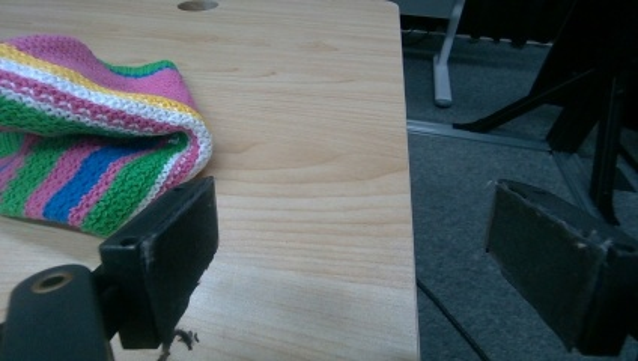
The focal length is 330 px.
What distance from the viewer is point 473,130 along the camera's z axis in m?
1.285

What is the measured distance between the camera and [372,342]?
0.121m

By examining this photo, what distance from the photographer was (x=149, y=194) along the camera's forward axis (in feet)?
0.490

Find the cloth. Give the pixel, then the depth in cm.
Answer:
(91, 151), 15.5 cm

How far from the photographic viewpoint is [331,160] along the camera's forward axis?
196 millimetres

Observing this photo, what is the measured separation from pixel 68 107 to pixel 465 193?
42.03 inches

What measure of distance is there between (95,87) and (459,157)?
1.190 meters

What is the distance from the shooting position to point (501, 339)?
2.323ft

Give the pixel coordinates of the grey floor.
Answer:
[488, 187]

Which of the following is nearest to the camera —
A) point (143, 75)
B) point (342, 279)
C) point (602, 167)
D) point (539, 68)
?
point (342, 279)

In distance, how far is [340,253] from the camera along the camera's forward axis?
149mm

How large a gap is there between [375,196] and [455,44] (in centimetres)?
212.9

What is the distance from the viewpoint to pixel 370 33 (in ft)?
1.165

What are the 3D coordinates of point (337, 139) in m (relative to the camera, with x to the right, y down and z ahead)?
(0.013, -0.027, 0.212)

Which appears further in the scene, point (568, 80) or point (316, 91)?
point (568, 80)

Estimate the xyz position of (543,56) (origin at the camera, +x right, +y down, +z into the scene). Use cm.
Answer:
(131.8, -72.9, 188.6)

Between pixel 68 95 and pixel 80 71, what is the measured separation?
0.048m

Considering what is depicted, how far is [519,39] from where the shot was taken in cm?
188.1
